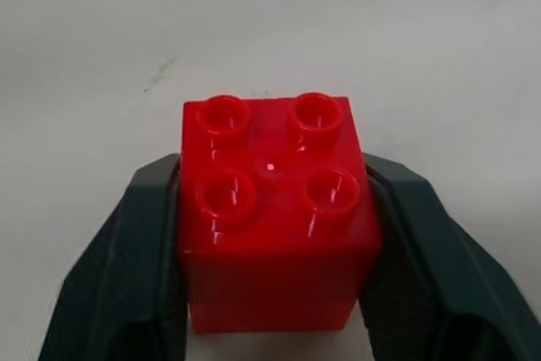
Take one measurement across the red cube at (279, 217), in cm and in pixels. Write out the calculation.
Actual span ≈ 4.1 cm
Endpoints: (277, 99), (282, 329)
Span in pixels = sqrt((282 - 277)^2 + (329 - 99)^2) = 230 px
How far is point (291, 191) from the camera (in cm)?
7.5
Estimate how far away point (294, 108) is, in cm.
8.2
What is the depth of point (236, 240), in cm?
7.0
